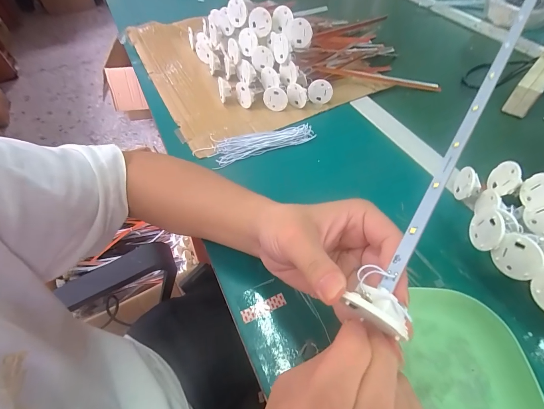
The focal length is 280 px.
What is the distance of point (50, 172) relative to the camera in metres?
0.25

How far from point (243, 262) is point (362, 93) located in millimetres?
368

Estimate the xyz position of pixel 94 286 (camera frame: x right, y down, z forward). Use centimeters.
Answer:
(-28.6, 13.2, 46.0)

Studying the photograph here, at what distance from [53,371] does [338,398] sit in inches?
11.03

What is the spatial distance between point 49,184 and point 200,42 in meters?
0.45

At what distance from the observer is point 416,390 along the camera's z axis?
0.739 ft

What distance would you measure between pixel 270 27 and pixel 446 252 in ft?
1.39

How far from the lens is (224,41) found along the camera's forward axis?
51.2 centimetres

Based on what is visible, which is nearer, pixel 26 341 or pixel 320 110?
pixel 26 341

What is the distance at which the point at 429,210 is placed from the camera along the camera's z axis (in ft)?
0.52

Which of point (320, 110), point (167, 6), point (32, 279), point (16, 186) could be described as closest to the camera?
point (16, 186)

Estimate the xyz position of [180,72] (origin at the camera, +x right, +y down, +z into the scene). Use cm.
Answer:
(-17.6, -25.3, 55.3)

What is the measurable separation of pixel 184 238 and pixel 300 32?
0.69 meters

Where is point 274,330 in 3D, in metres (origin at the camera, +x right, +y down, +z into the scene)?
(0.003, 0.118, 0.261)

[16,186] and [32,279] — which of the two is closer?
[16,186]

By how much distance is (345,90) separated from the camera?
0.48m

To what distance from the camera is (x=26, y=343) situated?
0.24m

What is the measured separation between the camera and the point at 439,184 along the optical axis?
0.16 m

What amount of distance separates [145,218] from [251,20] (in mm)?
351

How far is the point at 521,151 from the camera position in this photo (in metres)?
0.48

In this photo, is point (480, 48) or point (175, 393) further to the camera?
point (480, 48)

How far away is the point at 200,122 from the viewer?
1.509 feet

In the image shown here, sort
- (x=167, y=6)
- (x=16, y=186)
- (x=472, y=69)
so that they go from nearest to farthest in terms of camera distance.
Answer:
(x=16, y=186)
(x=472, y=69)
(x=167, y=6)
